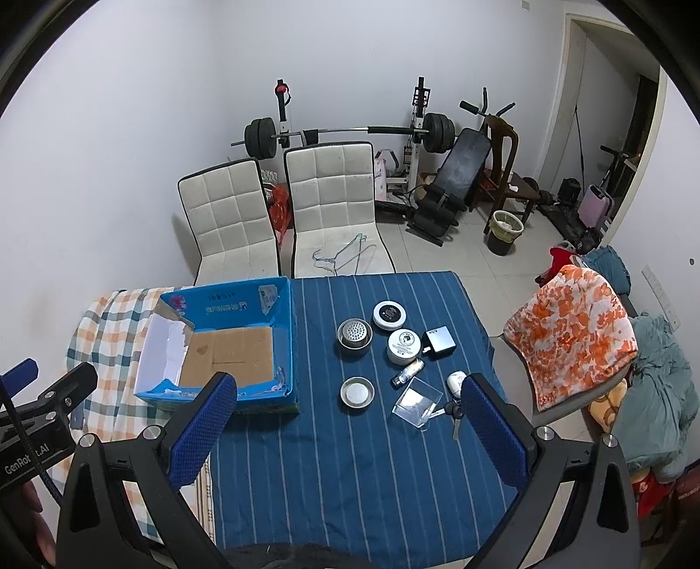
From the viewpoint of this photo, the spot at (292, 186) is 1118 millimetres away.
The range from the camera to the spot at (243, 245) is 1255 millimetres.
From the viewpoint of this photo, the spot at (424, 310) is 563 millimetres away.
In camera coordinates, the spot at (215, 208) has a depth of 1108 millimetres.
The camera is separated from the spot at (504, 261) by 1670 millimetres.
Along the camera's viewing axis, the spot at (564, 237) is 1865 millimetres out.
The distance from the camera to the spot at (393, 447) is 390 millimetres.
